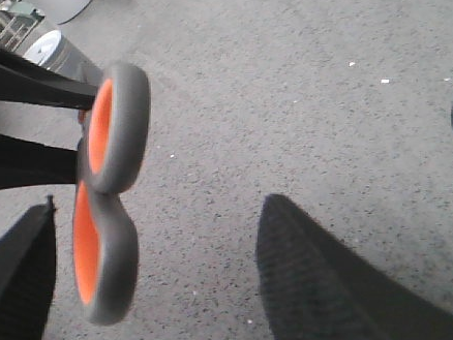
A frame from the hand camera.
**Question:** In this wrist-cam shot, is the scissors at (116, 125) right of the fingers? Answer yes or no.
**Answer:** no

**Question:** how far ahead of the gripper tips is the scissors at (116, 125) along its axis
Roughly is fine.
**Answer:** 3 centimetres

